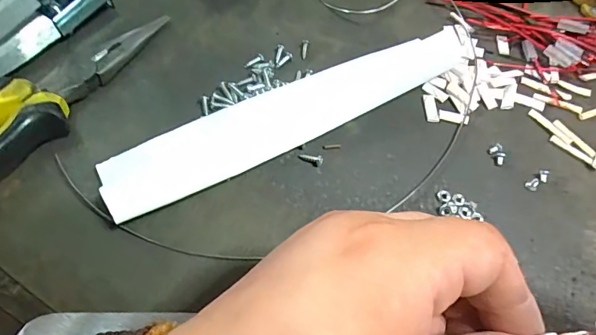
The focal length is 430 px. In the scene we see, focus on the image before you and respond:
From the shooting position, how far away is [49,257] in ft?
0.705

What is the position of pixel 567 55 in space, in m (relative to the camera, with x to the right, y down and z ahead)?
(0.185, -0.077, 0.293)

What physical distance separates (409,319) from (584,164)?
0.213m

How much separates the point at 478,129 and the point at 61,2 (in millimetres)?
276

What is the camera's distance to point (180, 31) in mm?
298

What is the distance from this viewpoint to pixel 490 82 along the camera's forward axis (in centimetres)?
28.2

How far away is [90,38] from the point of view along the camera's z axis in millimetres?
283

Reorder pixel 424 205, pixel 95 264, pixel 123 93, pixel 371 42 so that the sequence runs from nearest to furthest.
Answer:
pixel 95 264 → pixel 424 205 → pixel 123 93 → pixel 371 42

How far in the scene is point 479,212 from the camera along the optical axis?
0.234 m

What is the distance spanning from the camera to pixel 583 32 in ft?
0.976

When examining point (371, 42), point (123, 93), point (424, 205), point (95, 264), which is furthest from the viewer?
point (371, 42)

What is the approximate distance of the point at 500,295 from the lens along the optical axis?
5.16 inches

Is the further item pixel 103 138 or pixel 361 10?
pixel 361 10

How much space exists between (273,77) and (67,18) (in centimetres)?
13.9

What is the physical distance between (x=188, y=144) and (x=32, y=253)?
3.74 inches

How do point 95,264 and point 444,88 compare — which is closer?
point 95,264

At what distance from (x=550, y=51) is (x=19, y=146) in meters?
0.336

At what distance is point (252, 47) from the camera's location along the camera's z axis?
0.956ft

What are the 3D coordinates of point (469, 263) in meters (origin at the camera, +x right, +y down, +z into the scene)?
(0.047, 0.026, 0.118)

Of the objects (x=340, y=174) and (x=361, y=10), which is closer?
(x=340, y=174)

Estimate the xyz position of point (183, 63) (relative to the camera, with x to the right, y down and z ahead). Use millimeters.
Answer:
(-75, -68, 281)

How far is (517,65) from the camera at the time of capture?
0.295 metres

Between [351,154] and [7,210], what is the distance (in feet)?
0.622
